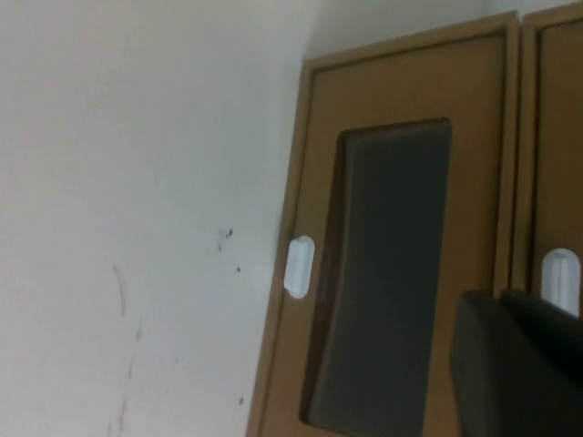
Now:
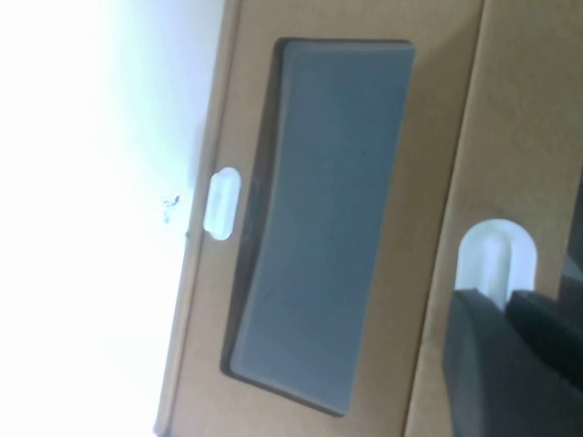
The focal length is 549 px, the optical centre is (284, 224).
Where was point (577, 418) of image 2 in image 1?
on the gripper
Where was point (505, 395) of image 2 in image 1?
on the gripper
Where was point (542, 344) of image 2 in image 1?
on the gripper
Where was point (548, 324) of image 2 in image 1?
on the gripper
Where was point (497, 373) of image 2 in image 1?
on the gripper
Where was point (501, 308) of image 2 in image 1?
on the gripper
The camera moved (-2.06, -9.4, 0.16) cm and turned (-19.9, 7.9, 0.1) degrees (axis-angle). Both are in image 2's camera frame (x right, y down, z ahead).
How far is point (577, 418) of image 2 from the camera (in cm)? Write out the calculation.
Match in image 1: it moves with the camera, so can't triangulate
Estimated depth ≈ 6.6 cm
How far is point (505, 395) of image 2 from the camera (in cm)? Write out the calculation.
Match in image 1: it moves with the camera, so can't triangulate
Estimated depth ≈ 7.3 cm
